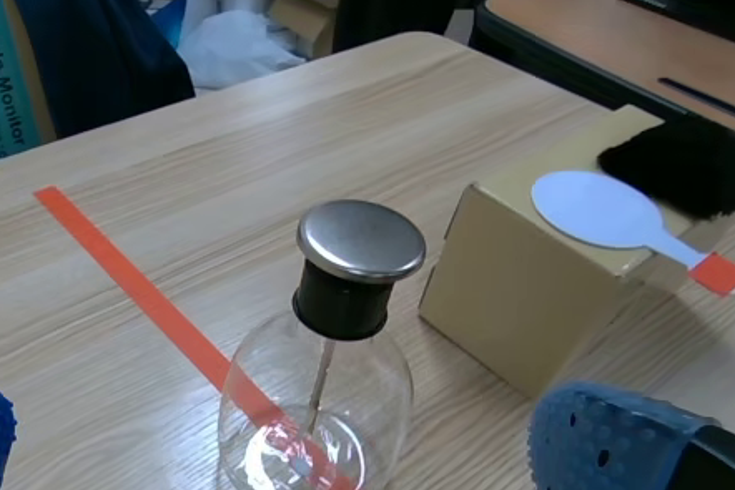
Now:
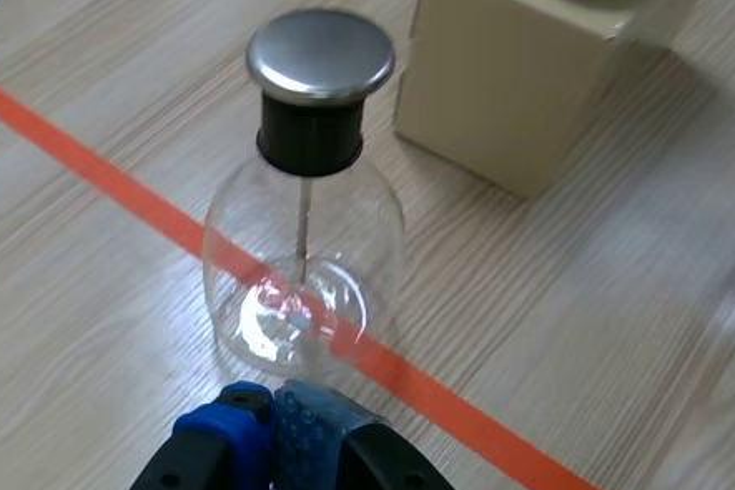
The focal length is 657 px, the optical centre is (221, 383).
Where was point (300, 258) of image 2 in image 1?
[312, 409]
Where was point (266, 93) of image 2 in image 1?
[309, 260]
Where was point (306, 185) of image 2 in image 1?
[330, 345]
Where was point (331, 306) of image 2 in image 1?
[333, 459]
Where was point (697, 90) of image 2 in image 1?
[696, 335]
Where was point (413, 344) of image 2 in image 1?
out of view
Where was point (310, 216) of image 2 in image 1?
[328, 373]
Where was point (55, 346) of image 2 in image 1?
[67, 441]
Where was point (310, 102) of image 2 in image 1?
[346, 275]
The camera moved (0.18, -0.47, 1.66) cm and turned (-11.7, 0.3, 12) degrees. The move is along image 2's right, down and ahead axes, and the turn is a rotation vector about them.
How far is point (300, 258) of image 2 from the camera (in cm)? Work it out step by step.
Same point in image 1: (312, 409)
Lens distortion: small
Corrected for the turn = (312, 409) rotated by (11.7, -0.3, -12) degrees = (299, 255)
Disparity in y = 255 - 258 = -3 px, too small to triangulate
Depth ~ 27.3 cm
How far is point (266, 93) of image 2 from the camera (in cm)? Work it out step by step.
Same point in image 1: (309, 260)
Lens distortion: small
Corrected for the turn = (309, 260) rotated by (11.7, -0.3, -12) degrees = (267, 98)
Disparity in y = 98 - 93 = 5 px, too small to triangulate
Depth ~ 21.8 cm
